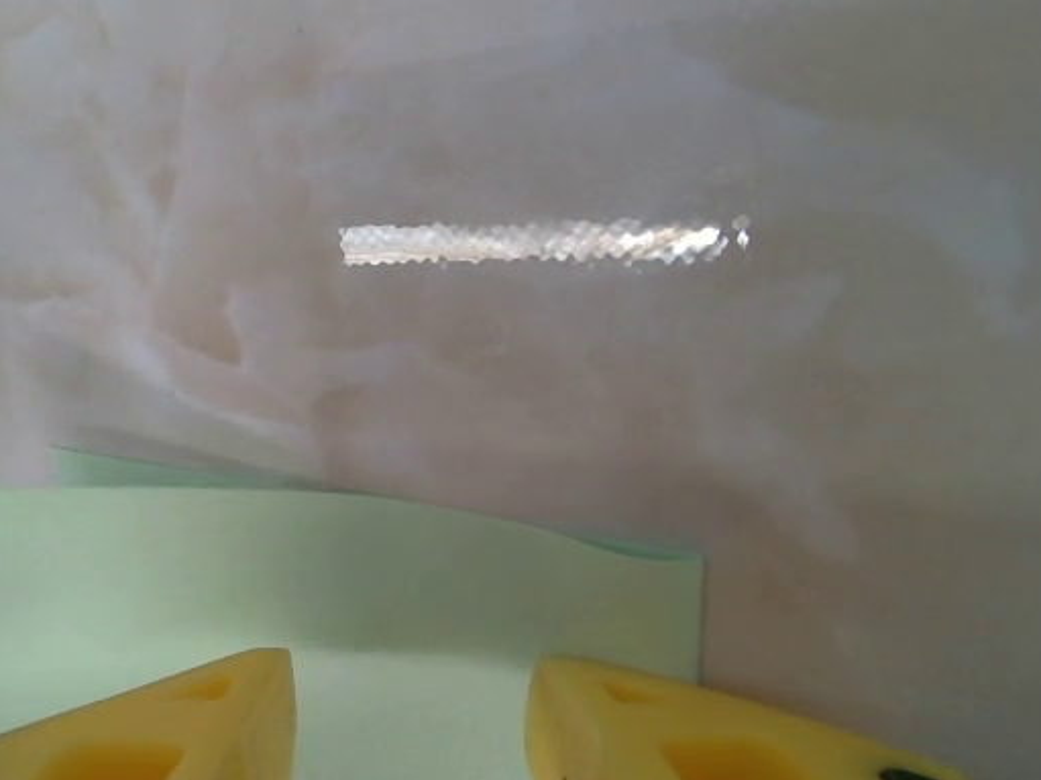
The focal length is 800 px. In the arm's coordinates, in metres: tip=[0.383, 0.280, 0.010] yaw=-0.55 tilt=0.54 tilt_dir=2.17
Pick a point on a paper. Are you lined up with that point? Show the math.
Paper: at (416, 614)
Where the gripper would land: (433, 676)
Offset right in the picture ≈ -0.001 m
Offset up in the picture ≈ 0.008 m
Picture right, in the arm's axes = (cos(yaw), sin(yaw)) = (cos(-0.55), sin(-0.55)) = (0.853, -0.523)
Picture up, in the arm's axes = (-sin(yaw), cos(yaw)) = (0.523, 0.853)
Move = offset right × picture right + offset up × picture up = -0.001 × (0.853, -0.523) + 0.008 × (0.523, 0.853) = (0.003, 0.007) m
Target = tip + move = (0.383, 0.280) + (0.003, 0.007) = (0.386, 0.287) m
Distance to move = √(0.003² + 0.007²) = 0.008 m
Lined up (within 0.02 m)? 0.008 < 0.02, so yes
